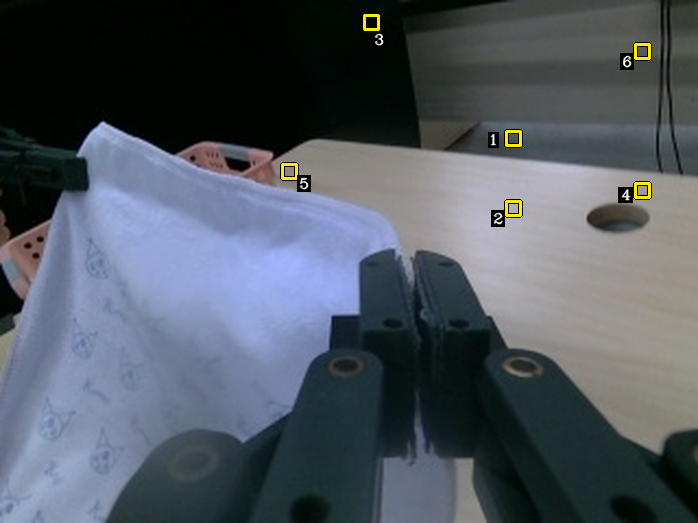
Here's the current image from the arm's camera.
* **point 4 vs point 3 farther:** Point 3.
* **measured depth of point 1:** 2.06 meters.
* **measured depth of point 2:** 0.47 meters.
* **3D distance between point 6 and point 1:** 0.83 meters.
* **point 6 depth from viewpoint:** 1.23 meters.
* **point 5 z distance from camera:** 0.74 meters.
